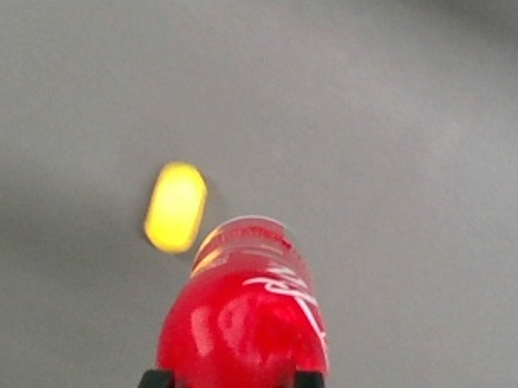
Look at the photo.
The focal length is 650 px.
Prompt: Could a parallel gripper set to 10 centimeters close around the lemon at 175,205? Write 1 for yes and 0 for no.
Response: 1

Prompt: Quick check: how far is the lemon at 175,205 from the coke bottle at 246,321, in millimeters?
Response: roughly 422 millimeters

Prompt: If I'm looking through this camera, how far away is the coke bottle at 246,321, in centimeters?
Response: roughly 15.4 centimeters

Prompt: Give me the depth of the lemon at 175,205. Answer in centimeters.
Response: roughly 56.9 centimeters

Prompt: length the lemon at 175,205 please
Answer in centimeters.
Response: roughly 8.1 centimeters

